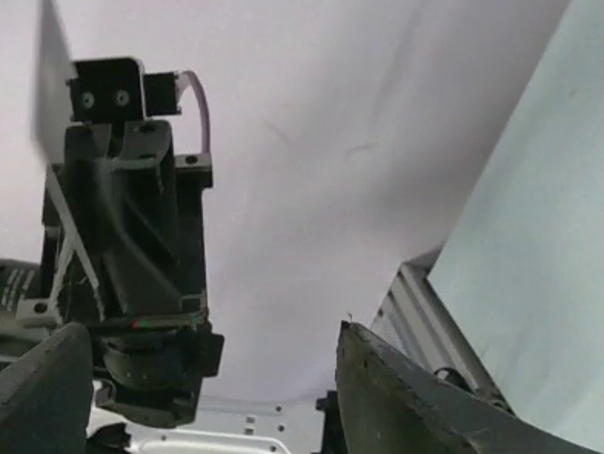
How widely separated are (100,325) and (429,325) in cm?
53.7

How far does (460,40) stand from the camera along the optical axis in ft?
2.466

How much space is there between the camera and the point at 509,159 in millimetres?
713

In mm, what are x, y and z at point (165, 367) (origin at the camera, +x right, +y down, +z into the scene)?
(-74, 76, 349)

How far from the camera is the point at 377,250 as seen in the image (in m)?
0.856

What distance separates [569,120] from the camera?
63.7 centimetres

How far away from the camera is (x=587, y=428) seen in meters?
0.505

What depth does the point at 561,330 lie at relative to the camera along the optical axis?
565 millimetres

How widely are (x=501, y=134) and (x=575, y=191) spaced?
156mm

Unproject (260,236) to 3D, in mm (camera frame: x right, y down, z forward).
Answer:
(-54, 12, 824)

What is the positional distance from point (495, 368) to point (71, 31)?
0.540m

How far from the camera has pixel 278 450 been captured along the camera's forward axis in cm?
54.7

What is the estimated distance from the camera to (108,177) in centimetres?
26.9

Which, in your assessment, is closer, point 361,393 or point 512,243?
point 361,393

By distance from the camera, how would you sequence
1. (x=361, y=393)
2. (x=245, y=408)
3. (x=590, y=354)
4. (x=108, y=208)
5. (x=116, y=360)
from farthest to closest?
(x=245, y=408)
(x=590, y=354)
(x=116, y=360)
(x=108, y=208)
(x=361, y=393)

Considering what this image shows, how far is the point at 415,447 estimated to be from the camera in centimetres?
9.0

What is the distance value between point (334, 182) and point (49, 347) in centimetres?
69.7

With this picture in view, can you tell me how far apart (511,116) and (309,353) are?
1.310 feet

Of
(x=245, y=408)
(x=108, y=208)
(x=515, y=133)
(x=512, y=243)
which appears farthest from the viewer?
(x=515, y=133)

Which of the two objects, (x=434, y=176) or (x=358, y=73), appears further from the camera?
(x=434, y=176)

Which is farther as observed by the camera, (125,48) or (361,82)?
(361,82)

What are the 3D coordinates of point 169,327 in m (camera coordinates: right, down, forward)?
(-0.057, 0.043, 0.276)

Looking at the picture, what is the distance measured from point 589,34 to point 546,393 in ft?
1.075
